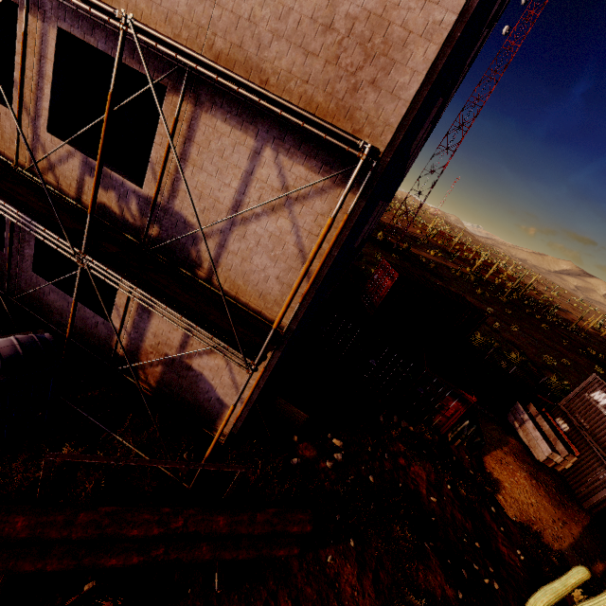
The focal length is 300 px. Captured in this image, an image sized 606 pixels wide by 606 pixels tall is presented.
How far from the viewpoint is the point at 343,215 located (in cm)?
597

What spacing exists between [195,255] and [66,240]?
8.08 feet

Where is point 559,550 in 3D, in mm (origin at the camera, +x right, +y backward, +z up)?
(9602, -11359, -9283)

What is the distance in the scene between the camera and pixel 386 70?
16.7ft

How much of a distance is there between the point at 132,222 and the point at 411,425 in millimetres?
13233

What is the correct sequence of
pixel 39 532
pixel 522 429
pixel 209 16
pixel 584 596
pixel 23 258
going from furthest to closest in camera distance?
1. pixel 522 429
2. pixel 584 596
3. pixel 23 258
4. pixel 209 16
5. pixel 39 532

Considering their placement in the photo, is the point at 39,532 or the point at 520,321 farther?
the point at 520,321

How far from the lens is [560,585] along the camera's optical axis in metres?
6.61

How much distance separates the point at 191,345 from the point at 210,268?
225 cm

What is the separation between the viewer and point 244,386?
18.7ft

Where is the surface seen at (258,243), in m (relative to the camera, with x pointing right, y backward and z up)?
(-0.97, -6.65, 1.30)

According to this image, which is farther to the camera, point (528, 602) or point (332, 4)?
point (528, 602)

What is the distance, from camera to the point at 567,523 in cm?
1251

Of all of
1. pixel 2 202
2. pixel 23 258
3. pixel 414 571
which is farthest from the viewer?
pixel 23 258

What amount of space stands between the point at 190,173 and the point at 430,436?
13689 mm

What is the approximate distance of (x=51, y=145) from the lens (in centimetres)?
743

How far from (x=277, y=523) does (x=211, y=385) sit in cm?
361

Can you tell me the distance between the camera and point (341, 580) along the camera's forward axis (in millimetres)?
7254

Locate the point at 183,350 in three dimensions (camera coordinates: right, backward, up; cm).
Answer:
(-324, -819, -129)

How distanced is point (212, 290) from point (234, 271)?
0.80 metres

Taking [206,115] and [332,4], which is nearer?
[332,4]

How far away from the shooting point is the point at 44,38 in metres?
6.65

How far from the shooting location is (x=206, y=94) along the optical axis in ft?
19.7
